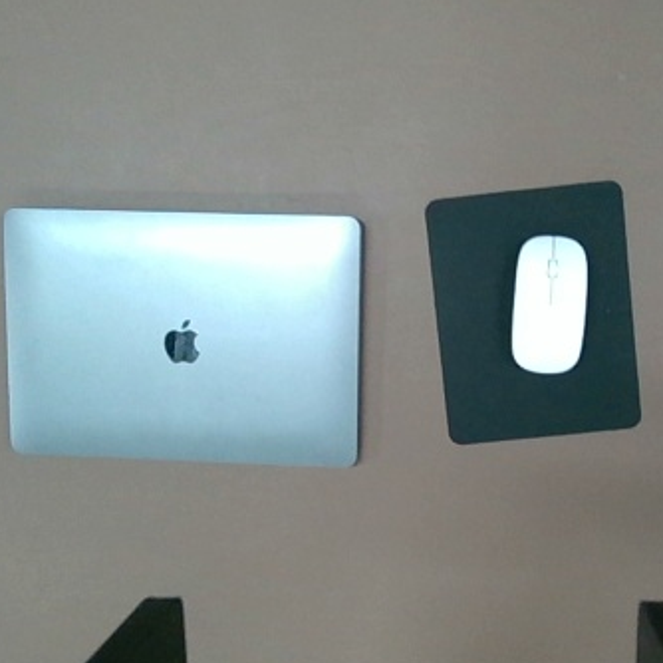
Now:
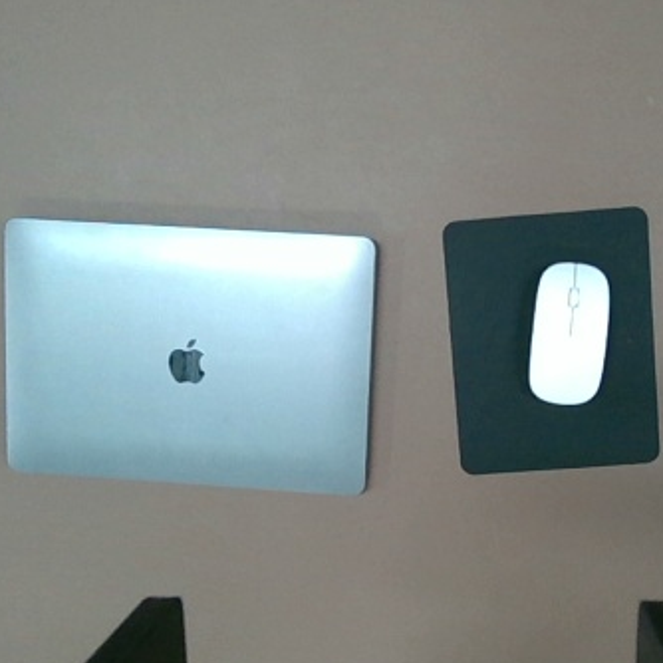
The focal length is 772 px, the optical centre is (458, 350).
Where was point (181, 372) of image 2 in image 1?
[177, 352]
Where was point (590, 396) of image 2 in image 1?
[572, 364]
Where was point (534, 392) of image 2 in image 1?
[518, 361]
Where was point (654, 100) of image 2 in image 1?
[625, 77]
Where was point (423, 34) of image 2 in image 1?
[401, 20]
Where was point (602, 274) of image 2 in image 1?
[580, 246]
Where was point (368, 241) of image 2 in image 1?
[353, 220]
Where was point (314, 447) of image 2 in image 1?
[307, 422]
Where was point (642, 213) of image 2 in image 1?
[616, 186]
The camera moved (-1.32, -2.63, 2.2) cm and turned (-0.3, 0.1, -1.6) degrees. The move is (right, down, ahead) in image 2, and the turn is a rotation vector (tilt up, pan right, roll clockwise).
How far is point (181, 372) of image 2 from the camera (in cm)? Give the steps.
Same point in image 1: (177, 352)
Lens distortion: small
Without the rotation = (177, 352) rotated by (0.3, -0.1, 1.6) degrees = (176, 340)
Shift in y = 340 − 372 = -32 px
Pixels from centre = 340 − 350 = -10 px
Depth = (focal length × move down − pixels from centre × move ahead) ÷ shift = (772 × (-2.63) − (-10) × 2.2) ÷ (-32) = (-2030.36 − (-22)) ÷ (-32) = -2008.36 ÷ (-32) = 62.8 cm
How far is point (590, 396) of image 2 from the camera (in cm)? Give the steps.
Same point in image 1: (572, 364)
Lens distortion: small
Without the rotation = (572, 364) rotated by (0.3, -0.1, 1.6) degrees = (570, 363)
Shift in y = 363 − 396 = -33 px
Pixels from centre = 363 − 350 = 13 px
Depth = (focal length × move down − pixels from centre × move ahead) ÷ shift = (772 × (-2.63) − 13 × 2.2) ÷ (-33) = (-2030.36 − 28.6) ÷ (-33) = -2058.96 ÷ (-33) = 62.4 cm
